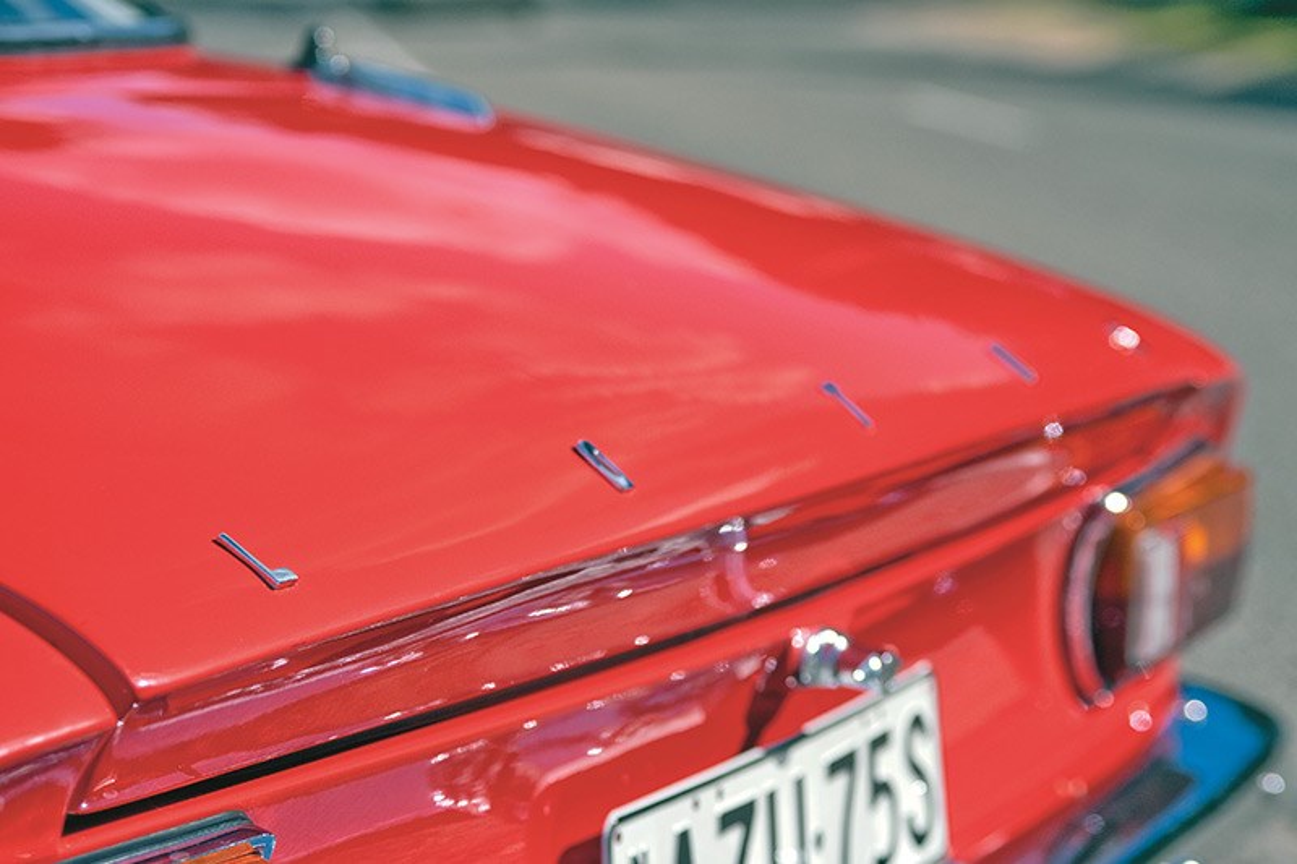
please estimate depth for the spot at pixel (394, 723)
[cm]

179.6 centimetres

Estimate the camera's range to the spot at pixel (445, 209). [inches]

93.2 inches

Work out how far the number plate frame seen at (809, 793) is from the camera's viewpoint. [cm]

197.5 centimetres

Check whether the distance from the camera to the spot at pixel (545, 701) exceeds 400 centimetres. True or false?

false

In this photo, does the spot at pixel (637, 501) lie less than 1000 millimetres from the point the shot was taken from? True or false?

false

